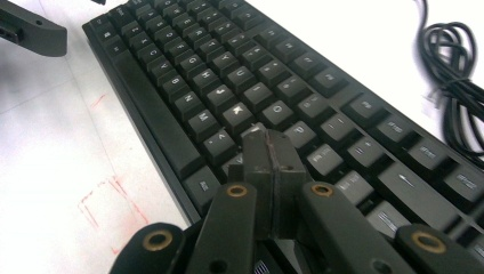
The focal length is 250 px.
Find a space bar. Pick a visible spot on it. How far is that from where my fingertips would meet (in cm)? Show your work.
Where the fingertips would meet: at (261, 151), depth ≈ 11.2 cm
Space bar: at (178, 150), depth ≈ 14.2 cm
Forward = object depth - fingertip depth = 14.2 - 11.2 = 3.0 cm
Right of the fingertips ≈ -4.5 cm
Down from the fingertips ≈ 0.1 cm
Total distance = √(forward² + right² + down²) = √(3.0² + (-4.5)² + 0.1²) = 5.4 cm
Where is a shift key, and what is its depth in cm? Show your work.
Position in the image: (404, 188)
Opposite edges: (404, 213), (428, 185)
Size in pixels = √((428 - 404)² + (213 - 185)²) = 37 px
True size ≈ 1.8 cm
Depth = focal length × true size / size in pixels = 250 × 1.8 / 37 = 12.2 cm
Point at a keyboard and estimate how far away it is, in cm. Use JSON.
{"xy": [217, 78], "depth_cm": 16.4}
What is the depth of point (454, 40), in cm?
18.0
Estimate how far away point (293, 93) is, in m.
0.149
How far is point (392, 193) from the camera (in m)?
0.115
